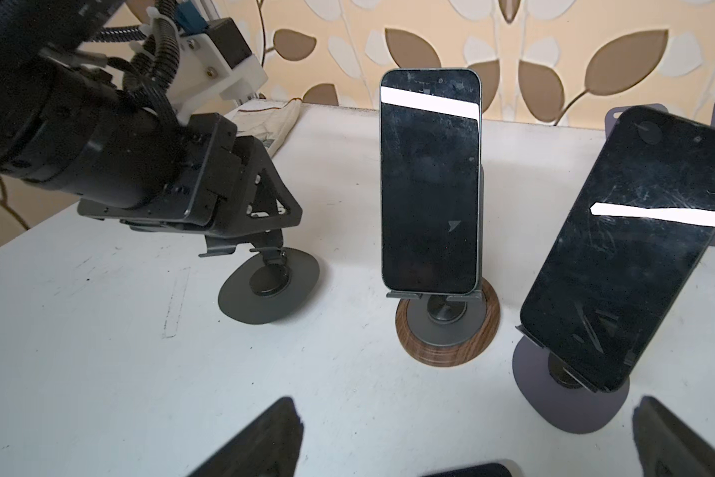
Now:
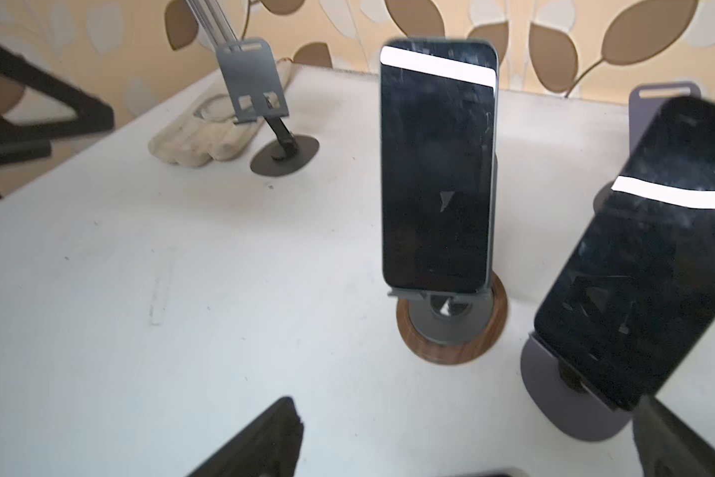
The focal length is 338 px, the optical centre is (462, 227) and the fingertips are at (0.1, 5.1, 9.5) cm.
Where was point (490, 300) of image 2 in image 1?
[483, 304]
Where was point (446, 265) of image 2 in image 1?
[439, 267]
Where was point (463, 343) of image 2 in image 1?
[458, 345]
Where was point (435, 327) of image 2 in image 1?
[432, 331]
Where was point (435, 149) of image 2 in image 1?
[428, 162]
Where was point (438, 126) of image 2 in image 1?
[430, 142]
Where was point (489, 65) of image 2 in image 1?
[473, 89]
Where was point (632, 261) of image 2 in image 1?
[602, 252]
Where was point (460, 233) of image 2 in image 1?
[451, 237]
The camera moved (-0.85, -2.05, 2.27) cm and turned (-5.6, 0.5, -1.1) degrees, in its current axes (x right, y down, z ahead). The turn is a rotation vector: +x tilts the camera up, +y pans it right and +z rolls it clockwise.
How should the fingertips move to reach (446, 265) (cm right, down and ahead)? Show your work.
Match in image 1: (439, 267)
Lens distortion: small
With the camera's turn undone = (439, 267) rotated by (5.6, -0.5, 1.1) degrees = (436, 233)
Shift in y = 233 - 265 = -32 px
Pixels from centre = 233 - 227 = 6 px
Depth = (focal length · move down - pixels from centre · move ahead) / shift = (338 · (-2.05) - 6 · 2.27) / (-32) = (-692.9 - 13.62) / (-32) = -706.52 / (-32) = 22.1 cm
Right of the camera = (x - centre x) · depth / focal length = (446 - 462) · 22.1 / 338 = -1.0 cm
Down from the camera = (y - centre y) · depth / focal length = (265 - 227) · 22.1 / 338 = 2.5 cm
Offset = (right, down, depth) - fingertips = (-1.0, 2.5, 22.1) - (0.1, 5.1, 9.5) = (-1.1, -2.6, 12.6) cm
Is that point where the fingertips would close? no
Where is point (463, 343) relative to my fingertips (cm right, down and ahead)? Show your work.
Match in image 1: (458, 345)
Lens distortion: small
With the camera's turn undone = (458, 345) rotated by (5.6, -0.5, 1.1) degrees = (453, 309)
Shift in y = 309 - 343 = -34 px
Pixels from centre = 309 - 227 = 82 px
Depth = (focal length · move down - pixels from centre · move ahead) / shift = (338 · (-2.05) - 82 · 2.27) / (-34) = (-692.9 - 186.14) / (-34) = -879.04 / (-34) = 25.9 cm
Right of the camera ≈ 0.1 cm
Down from the camera ≈ 8.3 cm
Offset = (right, down, depth) - fingertips = (0.1, 8.3, 25.9) - (0.1, 5.1, 9.5) = (0.0, 3.2, 16.4) cm
Is that point where the fingertips would close? no
